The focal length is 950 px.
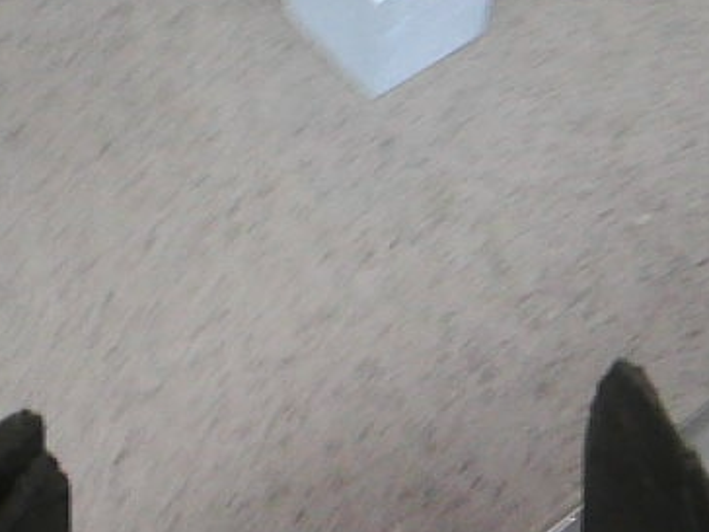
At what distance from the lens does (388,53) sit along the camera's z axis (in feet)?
1.203

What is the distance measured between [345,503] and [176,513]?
0.178 ft

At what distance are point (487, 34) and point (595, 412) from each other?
311 mm

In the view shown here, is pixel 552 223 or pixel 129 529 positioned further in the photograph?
pixel 552 223

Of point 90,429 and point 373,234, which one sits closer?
point 90,429

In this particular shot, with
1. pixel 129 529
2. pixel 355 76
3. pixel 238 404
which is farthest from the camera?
pixel 355 76

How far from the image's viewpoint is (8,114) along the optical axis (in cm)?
37.5

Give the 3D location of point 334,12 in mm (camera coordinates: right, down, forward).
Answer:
(-8, -97, 368)

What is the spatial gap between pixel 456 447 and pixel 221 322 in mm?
93

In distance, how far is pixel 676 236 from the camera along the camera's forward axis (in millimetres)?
363

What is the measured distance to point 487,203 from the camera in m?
0.366

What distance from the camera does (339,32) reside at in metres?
0.375

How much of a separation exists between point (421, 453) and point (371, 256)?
76mm

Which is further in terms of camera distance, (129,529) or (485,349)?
(485,349)

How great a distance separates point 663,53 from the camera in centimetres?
40.5

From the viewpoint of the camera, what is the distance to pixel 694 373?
0.336 meters

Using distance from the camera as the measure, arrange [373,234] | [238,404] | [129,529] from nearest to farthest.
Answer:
[129,529] < [238,404] < [373,234]

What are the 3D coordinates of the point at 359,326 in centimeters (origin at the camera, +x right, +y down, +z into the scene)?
(0.2, 2.1, 33.9)

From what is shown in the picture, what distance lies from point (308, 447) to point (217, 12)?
0.635 ft

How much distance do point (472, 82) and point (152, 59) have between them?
0.131m

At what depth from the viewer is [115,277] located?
1.125ft

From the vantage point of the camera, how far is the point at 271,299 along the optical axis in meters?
0.342

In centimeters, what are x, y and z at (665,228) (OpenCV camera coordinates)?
(11.8, -1.4, 36.4)
